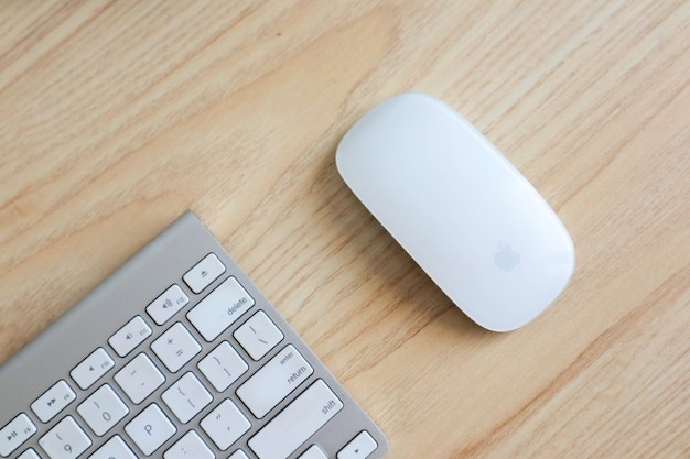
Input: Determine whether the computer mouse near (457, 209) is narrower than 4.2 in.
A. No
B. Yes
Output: B
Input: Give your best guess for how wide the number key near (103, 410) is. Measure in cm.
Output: 1.5 cm.
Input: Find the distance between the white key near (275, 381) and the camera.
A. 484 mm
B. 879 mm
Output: A
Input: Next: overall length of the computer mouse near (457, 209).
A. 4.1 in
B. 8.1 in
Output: A
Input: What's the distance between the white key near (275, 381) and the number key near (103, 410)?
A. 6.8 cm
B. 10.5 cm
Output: A
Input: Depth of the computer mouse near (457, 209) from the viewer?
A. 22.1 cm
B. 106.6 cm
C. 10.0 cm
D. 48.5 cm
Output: D
